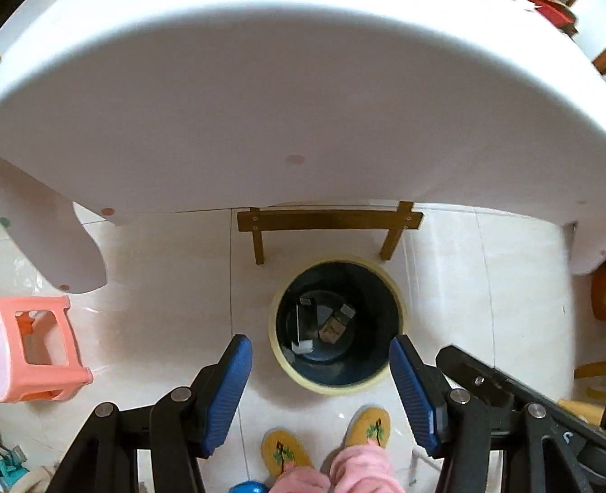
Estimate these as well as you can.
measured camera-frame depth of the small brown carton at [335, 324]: 25.3 inches
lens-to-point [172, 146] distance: 5.0 inches
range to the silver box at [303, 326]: 24.9 inches
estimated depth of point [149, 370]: 23.5 inches
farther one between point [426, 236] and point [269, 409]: point [426, 236]
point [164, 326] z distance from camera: 25.0 inches
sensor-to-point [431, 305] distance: 27.6 inches
